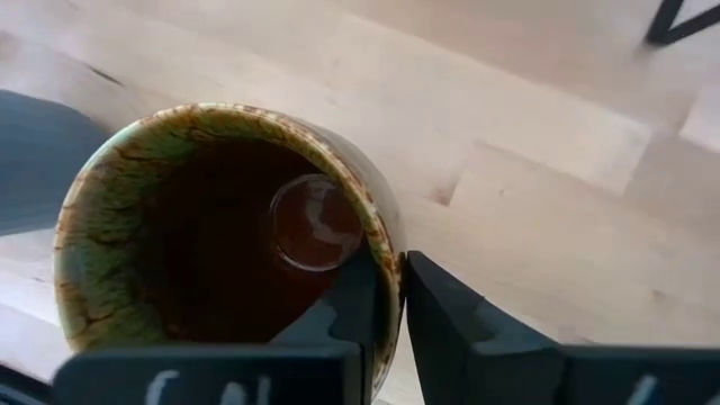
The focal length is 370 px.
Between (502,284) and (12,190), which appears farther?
(502,284)

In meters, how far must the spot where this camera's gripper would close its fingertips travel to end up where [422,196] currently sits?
0.13

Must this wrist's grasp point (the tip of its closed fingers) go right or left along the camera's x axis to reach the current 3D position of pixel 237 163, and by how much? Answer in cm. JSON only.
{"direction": "left", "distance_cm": 5.8}

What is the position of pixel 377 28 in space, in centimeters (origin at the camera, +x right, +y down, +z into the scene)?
(1.0, -11.3, 23.4)

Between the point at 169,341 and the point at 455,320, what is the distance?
10.1 cm

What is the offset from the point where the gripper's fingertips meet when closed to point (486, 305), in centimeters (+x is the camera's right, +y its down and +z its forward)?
(1.4, 0.1, -3.9)

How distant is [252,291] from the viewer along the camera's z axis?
0.16 metres

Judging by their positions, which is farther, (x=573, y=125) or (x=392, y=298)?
(x=573, y=125)

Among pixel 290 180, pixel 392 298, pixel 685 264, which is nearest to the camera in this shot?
pixel 392 298

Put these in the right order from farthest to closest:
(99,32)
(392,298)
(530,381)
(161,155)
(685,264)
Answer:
(99,32)
(685,264)
(161,155)
(392,298)
(530,381)

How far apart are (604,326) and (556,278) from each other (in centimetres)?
4.3

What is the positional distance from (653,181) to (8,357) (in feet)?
1.53

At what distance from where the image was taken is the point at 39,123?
0.21 metres

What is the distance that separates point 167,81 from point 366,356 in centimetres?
25.5

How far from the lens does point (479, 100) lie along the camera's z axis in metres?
0.23

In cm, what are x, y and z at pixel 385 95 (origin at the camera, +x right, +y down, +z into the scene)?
(1.6, -7.0, 23.5)

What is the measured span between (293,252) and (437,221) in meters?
0.10

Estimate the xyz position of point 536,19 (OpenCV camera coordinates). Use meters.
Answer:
(0.109, -0.114, 0.225)

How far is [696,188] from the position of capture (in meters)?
0.22

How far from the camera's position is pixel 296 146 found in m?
0.09

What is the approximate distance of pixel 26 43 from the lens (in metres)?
0.26

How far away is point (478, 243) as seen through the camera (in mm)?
234

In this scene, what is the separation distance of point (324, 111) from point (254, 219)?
101 mm

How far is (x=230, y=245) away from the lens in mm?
158

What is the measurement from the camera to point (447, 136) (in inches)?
9.16

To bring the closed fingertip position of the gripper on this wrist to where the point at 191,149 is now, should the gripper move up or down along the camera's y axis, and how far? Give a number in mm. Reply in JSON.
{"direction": "up", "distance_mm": 35}

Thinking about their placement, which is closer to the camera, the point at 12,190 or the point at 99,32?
the point at 12,190
